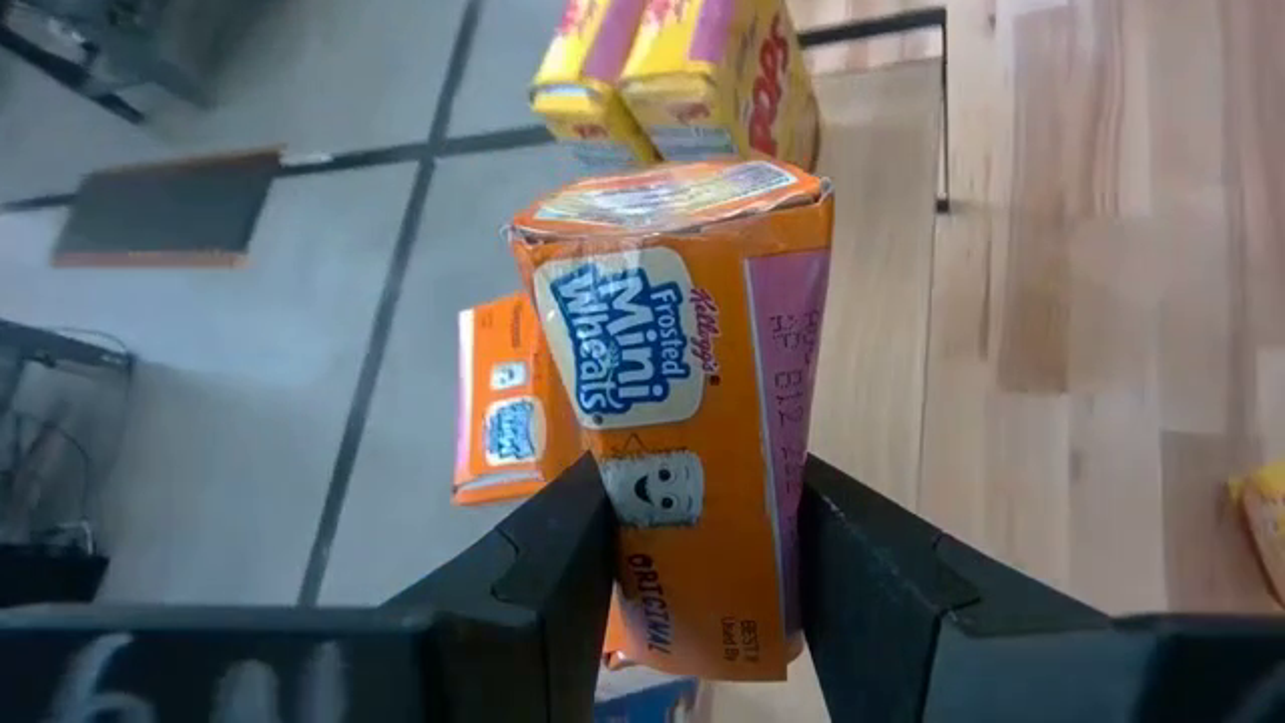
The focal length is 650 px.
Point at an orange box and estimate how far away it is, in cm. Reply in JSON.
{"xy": [671, 254], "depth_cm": 7.2}
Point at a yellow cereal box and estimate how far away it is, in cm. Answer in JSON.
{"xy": [715, 83], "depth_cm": 23.3}
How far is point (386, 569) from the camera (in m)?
1.66
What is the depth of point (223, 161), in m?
2.64
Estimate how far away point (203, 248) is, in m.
2.49
